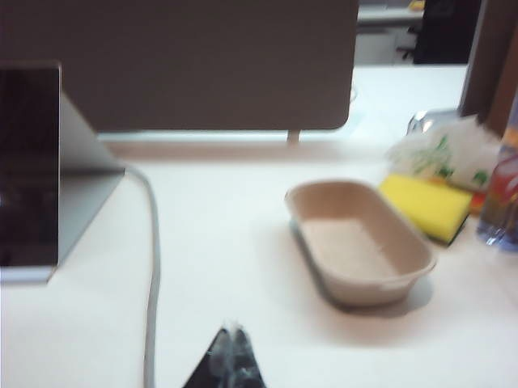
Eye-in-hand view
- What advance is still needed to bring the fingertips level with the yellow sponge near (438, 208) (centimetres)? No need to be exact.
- ~29 centimetres
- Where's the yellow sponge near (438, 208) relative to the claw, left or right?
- right
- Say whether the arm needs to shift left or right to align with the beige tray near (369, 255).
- right
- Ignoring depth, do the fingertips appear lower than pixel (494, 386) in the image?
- no
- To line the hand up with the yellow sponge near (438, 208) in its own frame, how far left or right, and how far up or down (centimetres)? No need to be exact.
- 20 centimetres right / 15 centimetres down
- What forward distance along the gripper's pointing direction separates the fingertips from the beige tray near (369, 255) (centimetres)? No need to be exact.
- ~24 centimetres
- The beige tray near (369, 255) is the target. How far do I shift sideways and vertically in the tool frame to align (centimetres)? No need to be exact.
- 12 centimetres right / 18 centimetres down
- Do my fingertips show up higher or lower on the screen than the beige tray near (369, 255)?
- lower
